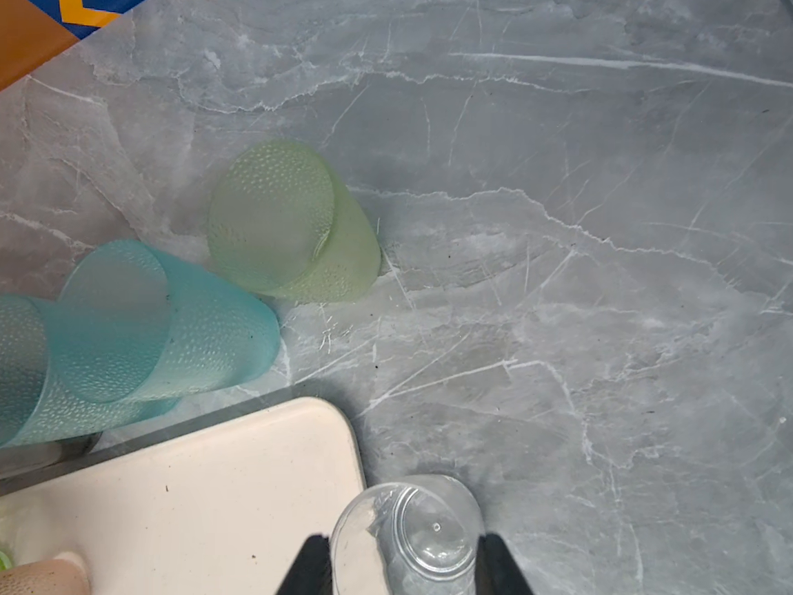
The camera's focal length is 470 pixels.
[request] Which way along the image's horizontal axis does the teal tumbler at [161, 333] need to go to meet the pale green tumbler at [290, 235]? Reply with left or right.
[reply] right
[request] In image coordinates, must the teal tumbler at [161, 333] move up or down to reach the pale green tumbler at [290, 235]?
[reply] up
